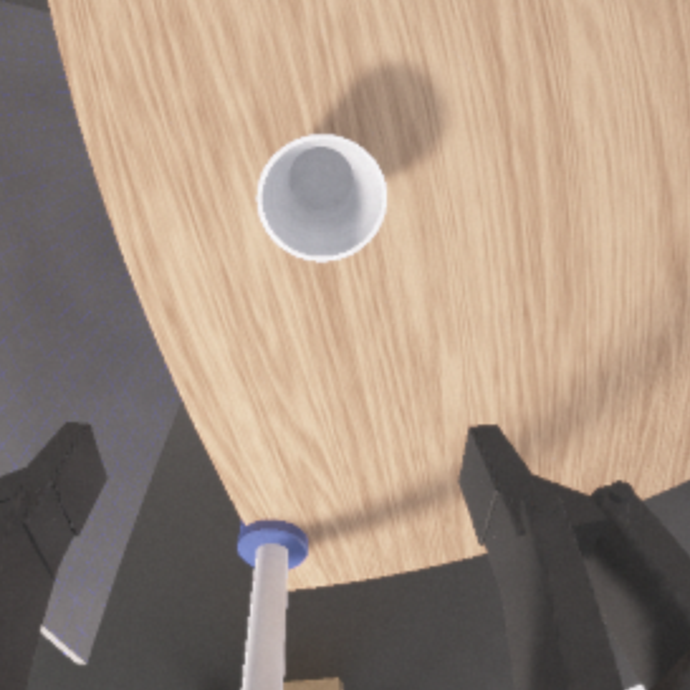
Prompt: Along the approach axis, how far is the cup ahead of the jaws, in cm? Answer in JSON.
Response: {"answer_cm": 32.9}

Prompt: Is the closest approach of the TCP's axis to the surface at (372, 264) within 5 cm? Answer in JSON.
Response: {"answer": false}

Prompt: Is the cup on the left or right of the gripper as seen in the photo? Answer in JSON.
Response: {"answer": "right"}

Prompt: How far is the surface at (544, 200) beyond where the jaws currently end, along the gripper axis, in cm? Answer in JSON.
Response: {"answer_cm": 33.4}

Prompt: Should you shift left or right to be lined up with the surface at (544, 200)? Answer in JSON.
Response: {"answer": "right"}

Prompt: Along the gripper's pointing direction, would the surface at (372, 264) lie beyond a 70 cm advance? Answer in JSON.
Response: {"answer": false}

